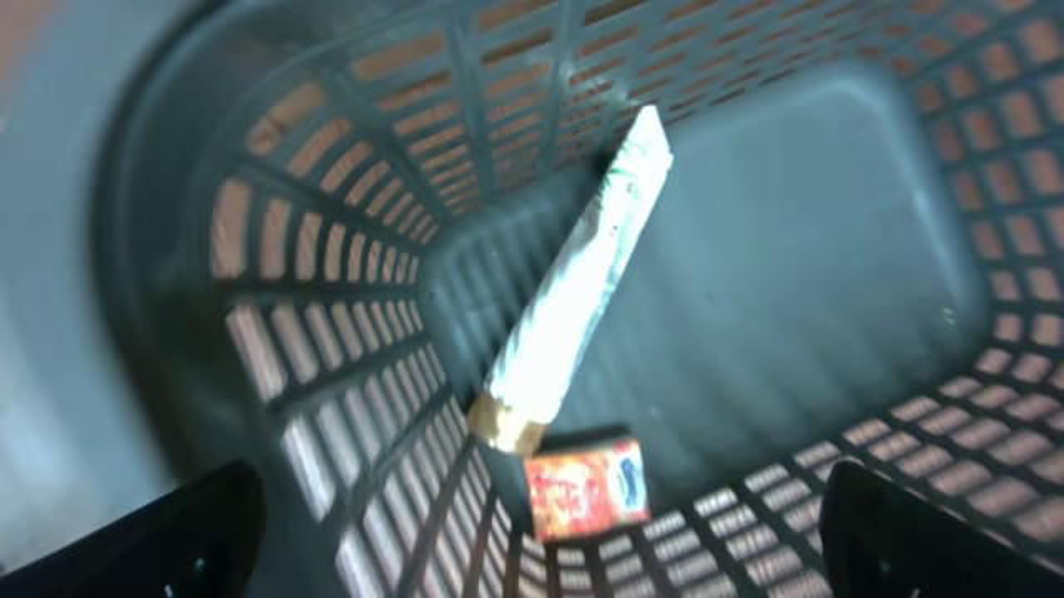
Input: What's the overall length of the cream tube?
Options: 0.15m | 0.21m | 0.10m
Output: 0.21m
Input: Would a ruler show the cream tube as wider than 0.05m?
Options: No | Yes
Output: No
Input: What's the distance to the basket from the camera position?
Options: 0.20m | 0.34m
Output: 0.20m
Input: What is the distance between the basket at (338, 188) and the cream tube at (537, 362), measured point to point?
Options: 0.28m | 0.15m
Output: 0.15m
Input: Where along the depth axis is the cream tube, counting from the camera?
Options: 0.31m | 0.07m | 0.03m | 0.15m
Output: 0.31m
